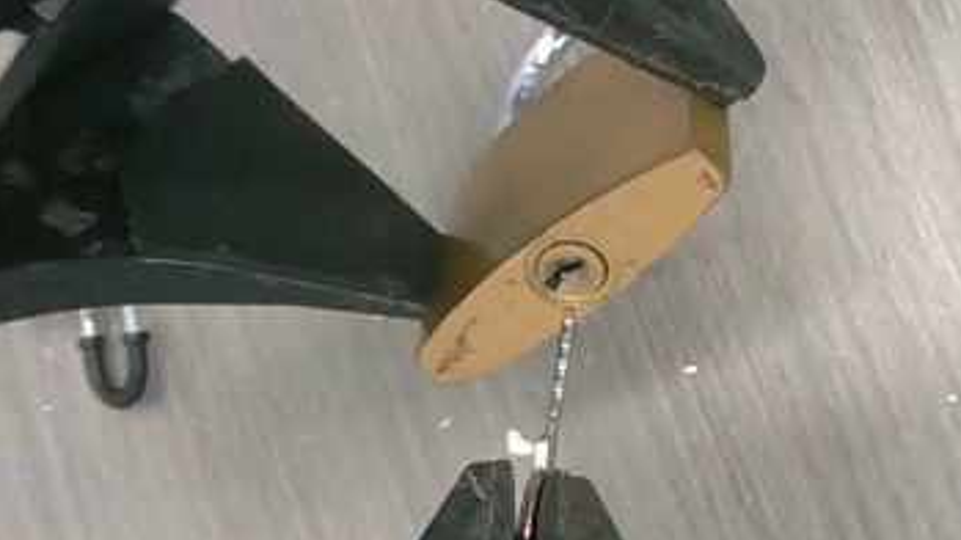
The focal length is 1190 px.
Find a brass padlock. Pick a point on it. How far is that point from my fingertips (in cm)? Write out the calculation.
Where the fingertips would meet: pixel (516, 497), depth ≈ 14.9 cm
Brass padlock: pixel (596, 183), depth ≈ 18.8 cm
Ahead = object depth − fingertip depth = 18.8 − 14.9 = 3.9 cm
Right of the fingertips ≈ 1.2 cm
Down from the fingertips ≈ -4.5 cm
Distance = √(ahead² + right² + down²) = √(3.9² + 1.2² + (-4.5)²) = 6.1 cm
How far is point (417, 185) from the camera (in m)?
0.410
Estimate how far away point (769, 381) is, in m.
0.363
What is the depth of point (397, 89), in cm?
41.4
